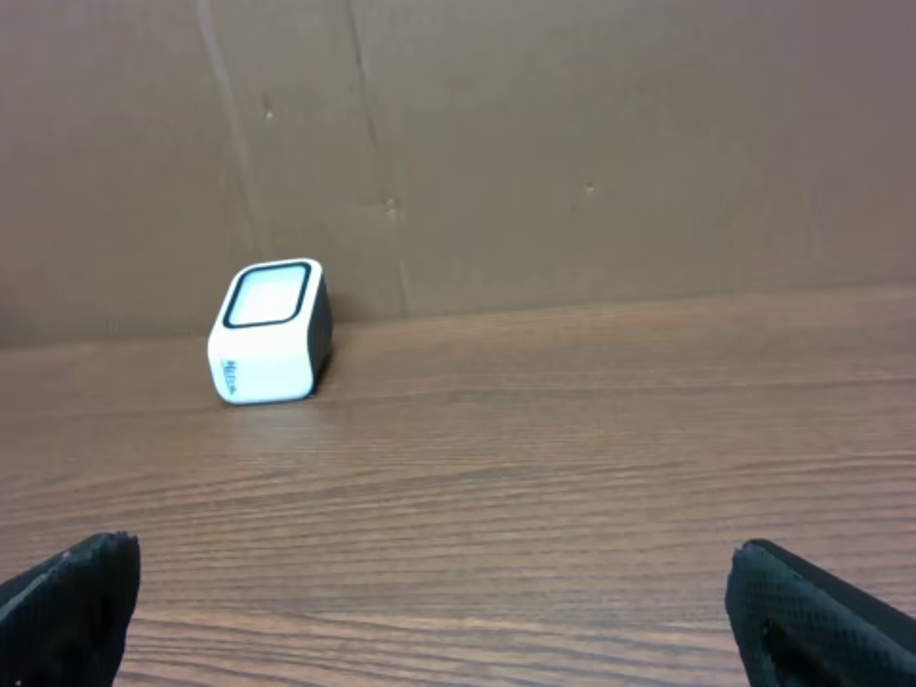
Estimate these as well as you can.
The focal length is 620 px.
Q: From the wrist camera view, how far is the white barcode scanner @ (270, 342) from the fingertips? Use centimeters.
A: 43.6 cm
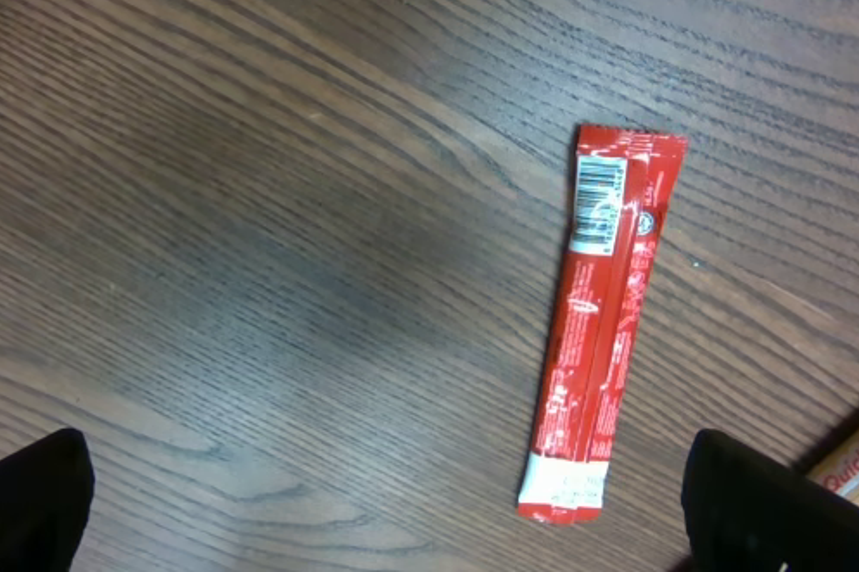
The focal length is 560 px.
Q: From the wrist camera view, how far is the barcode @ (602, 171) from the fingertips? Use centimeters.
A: 13.6 cm
